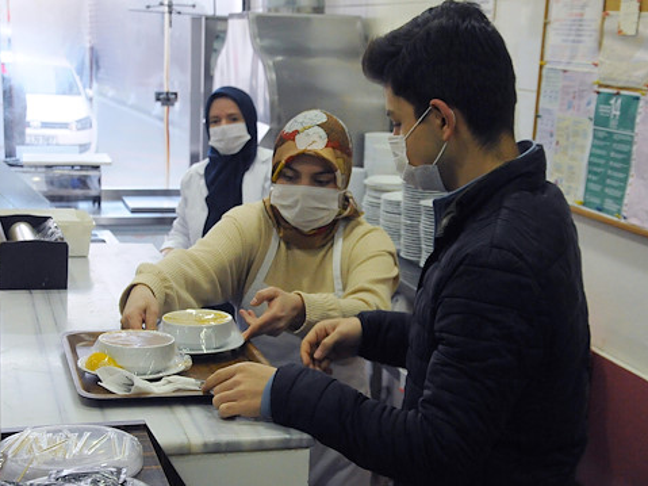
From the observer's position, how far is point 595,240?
2802 millimetres

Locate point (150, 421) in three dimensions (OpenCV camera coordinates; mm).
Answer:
(-298, 307, 1572)

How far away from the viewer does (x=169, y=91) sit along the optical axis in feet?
20.4

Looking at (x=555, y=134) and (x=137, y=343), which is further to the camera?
(x=555, y=134)

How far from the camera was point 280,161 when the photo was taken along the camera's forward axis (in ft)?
7.95

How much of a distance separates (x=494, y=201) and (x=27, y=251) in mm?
1441

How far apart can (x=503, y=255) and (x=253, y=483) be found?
0.61 meters

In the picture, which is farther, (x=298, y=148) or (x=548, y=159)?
(x=548, y=159)

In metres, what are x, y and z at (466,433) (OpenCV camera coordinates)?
(0.21, 0.28, 1.31)

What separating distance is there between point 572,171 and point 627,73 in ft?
1.34

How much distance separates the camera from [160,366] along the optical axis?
172 cm

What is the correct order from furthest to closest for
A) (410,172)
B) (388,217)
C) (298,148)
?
(388,217)
(298,148)
(410,172)

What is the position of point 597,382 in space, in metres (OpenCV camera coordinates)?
(0.82, 0.42, 2.70)

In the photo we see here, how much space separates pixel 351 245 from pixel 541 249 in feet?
3.68

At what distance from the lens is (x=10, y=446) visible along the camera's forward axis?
4.51 ft

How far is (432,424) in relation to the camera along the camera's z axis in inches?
52.5

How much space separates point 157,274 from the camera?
2151mm

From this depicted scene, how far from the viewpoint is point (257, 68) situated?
481 cm

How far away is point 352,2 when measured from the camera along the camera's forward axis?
506 cm

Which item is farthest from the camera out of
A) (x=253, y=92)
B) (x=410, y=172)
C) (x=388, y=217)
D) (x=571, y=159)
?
(x=253, y=92)

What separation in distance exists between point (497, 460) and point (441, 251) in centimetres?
34

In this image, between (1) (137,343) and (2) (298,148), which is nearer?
(1) (137,343)

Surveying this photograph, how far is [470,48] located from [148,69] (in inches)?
200
